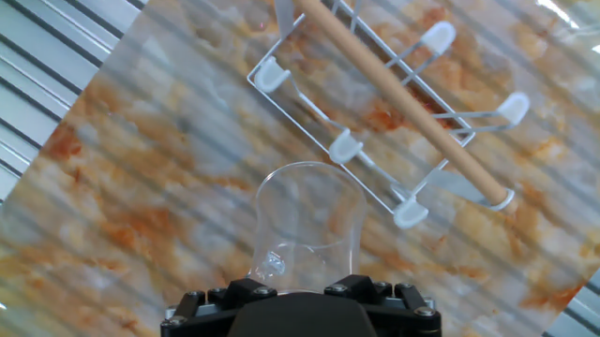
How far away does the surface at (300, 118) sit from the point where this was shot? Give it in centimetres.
49.2 cm
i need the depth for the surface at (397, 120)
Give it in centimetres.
49.3 cm
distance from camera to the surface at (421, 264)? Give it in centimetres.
51.2 cm
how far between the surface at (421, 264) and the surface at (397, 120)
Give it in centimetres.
17.6 cm
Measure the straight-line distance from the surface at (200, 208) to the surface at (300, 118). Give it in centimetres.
15.9 cm
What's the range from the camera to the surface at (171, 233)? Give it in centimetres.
50.4 cm
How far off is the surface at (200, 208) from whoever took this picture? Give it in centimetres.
50.1 cm
